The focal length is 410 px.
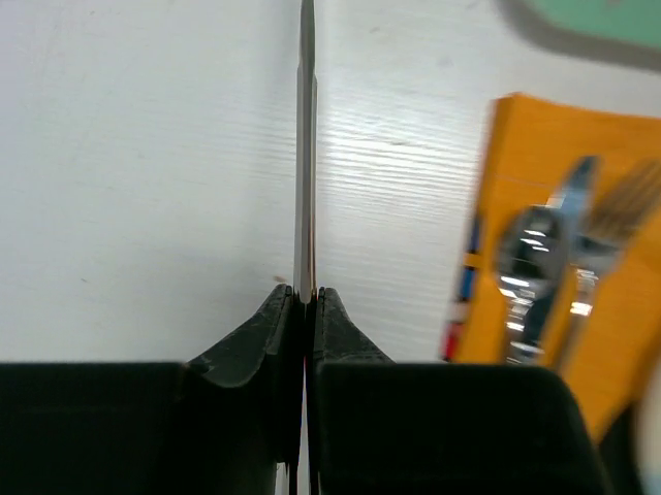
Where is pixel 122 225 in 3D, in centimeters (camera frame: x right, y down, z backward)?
(-11.5, -1.5, -23.1)

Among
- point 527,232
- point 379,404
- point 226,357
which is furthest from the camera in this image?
point 527,232

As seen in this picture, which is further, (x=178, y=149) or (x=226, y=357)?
(x=178, y=149)

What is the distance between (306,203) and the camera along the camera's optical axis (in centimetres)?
22.8

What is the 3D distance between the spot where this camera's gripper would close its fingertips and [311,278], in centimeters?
8.0

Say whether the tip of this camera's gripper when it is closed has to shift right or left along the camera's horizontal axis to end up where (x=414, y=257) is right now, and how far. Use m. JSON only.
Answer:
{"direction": "right", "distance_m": 0.057}

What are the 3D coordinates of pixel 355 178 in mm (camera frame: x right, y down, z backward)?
(18, -41, -227)

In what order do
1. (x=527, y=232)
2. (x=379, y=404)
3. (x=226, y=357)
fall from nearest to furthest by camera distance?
1. (x=379, y=404)
2. (x=226, y=357)
3. (x=527, y=232)

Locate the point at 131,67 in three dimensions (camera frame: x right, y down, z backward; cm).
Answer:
(-10.7, -10.3, -22.4)

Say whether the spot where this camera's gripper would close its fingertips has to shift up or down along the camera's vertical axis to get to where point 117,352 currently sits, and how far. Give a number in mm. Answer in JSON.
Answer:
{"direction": "down", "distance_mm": 43}

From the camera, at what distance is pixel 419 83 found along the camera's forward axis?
0.728ft

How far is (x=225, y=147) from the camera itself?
8.92 inches

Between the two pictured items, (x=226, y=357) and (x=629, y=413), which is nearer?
(x=226, y=357)

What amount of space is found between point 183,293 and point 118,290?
3.9 centimetres

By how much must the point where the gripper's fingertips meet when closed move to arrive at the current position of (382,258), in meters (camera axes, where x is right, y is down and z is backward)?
(0.039, -0.013, -0.080)

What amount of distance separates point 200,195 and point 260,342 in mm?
157

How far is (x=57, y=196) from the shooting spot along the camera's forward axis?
0.231 meters

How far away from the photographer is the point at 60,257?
0.234 meters

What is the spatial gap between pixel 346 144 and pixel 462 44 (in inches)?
3.28

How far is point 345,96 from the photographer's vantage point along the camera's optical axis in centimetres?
22.3

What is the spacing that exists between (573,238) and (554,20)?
0.119 m

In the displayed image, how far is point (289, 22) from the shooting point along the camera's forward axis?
22.0cm

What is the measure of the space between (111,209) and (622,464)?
0.329 metres

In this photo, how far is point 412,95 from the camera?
223 mm

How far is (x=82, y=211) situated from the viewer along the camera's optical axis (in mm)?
231

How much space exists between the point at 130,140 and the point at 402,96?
154 millimetres

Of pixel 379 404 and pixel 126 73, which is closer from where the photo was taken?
pixel 379 404
